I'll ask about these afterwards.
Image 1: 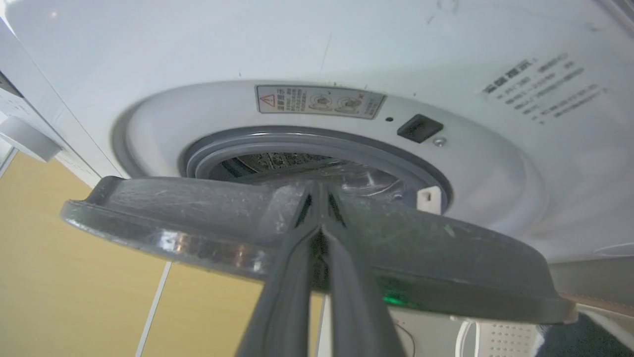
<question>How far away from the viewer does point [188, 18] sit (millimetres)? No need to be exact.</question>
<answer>102mm.</answer>
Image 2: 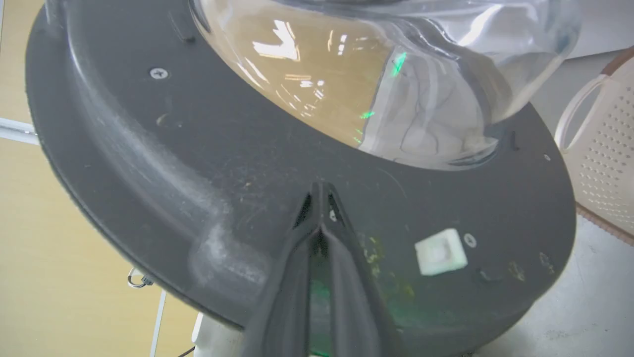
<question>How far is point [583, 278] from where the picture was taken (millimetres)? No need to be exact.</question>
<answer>370mm.</answer>
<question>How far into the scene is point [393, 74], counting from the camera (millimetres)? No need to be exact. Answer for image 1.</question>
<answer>115mm.</answer>
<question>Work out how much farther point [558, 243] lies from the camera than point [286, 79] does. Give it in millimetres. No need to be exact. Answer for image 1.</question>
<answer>180mm.</answer>
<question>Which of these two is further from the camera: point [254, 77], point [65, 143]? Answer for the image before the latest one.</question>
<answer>Point [65, 143].</answer>
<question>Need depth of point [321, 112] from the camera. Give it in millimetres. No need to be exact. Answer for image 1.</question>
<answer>170mm.</answer>
